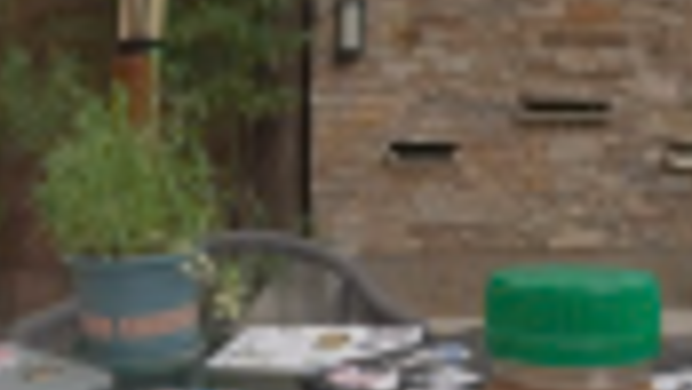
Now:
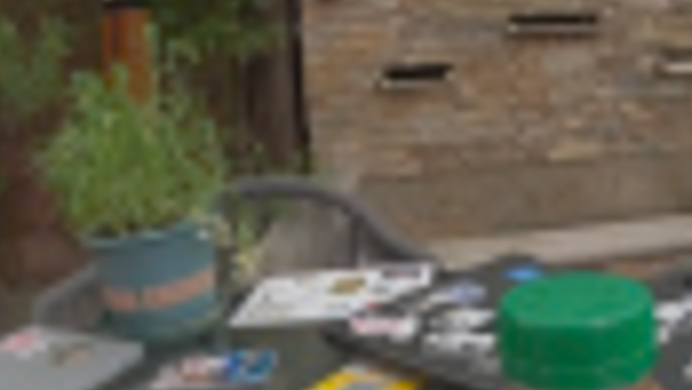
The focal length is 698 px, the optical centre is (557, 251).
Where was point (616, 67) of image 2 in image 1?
[623, 158]
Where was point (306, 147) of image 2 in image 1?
[307, 215]
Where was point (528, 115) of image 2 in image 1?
[533, 202]
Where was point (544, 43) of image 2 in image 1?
[552, 129]
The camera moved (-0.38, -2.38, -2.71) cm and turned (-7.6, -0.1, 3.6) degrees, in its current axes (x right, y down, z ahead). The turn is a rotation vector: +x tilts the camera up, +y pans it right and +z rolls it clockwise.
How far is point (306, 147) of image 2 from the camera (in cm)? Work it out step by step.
Match in image 1: (307, 215)
Lens distortion: too large to triangulate
Depth ≈ 342.6 cm
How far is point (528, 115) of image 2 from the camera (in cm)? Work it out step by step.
Match in image 1: (533, 202)
Lens distortion: small
With the camera's turn undone = (533, 202) rotated by (7.6, 0.1, -3.6) degrees = (528, 109)
Shift in y = 109 - 115 = -6 px, too small to triangulate
Depth ≈ 365.3 cm
